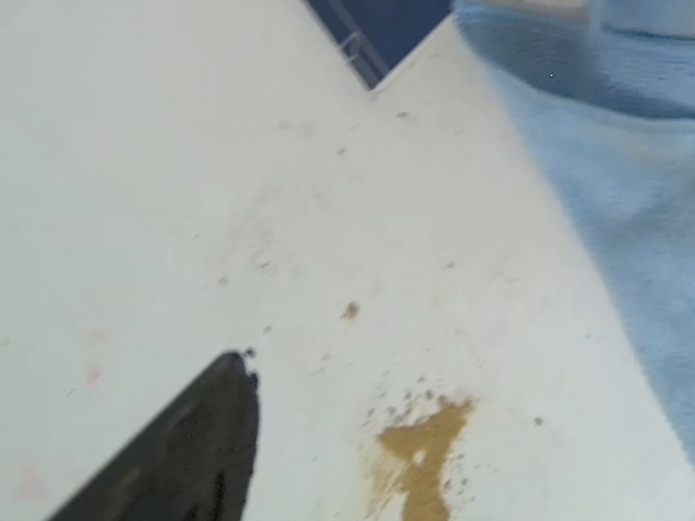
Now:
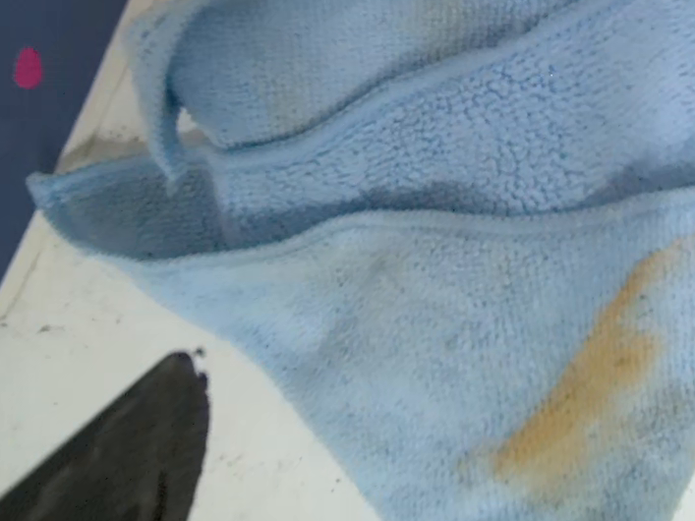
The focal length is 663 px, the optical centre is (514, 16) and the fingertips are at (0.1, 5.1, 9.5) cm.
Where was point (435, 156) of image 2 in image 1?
out of view
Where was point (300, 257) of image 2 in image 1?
[650, 138]
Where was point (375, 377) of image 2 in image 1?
[686, 259]
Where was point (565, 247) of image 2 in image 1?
out of view
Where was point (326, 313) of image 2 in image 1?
[646, 194]
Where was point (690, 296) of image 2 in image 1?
out of view
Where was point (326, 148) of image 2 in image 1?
out of view
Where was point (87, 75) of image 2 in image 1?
out of view
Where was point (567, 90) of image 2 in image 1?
out of view
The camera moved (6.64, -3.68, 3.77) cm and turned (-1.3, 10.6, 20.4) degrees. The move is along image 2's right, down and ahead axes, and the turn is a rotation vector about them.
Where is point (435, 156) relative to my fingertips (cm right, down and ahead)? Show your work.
Match in image 1: out of view, so can't triangulate
Estimated depth ≈ 15.5 cm
Right of the camera ≈ -1.8 cm
Down from the camera ≈ 3.1 cm
From the fingertips = (right, down, depth) - fingertips = (-1.8, 3.1, 15.5) - (0.1, 5.1, 9.5) = (-1.9, -2.0, 6.0) cm
Would closing now pinch that exact spot? no
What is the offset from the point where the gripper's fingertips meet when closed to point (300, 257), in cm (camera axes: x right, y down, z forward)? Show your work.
Match in image 1: (650, 138)
Lens distortion: small
Corrected for the turn = (650, 138) rotated by (1.3, -10.6, -20.4) degrees = (558, 88)
Disparity in x = 558 - 300 = 258 px
Pixels from centre = 558 - 514 = 44 px
Depth = (focal length × move right - pixels from centre × move ahead) / disparity = (663 × 6.64 - 44 × 3.77) / 258 = (4402.32 - 165.88) / 258 = 4236.44 / 258 = 16.4 cm
Right of the camera ≈ -5.3 cm
Down from the camera ≈ 5.6 cm
From the fingertips = (right, down, depth) - fingertips = (-5.3, 5.6, 16.4) - (0.1, 5.1, 9.5) = (-5.4, 0.5, 6.9) cm
Would closing now pinch that exact spot? no
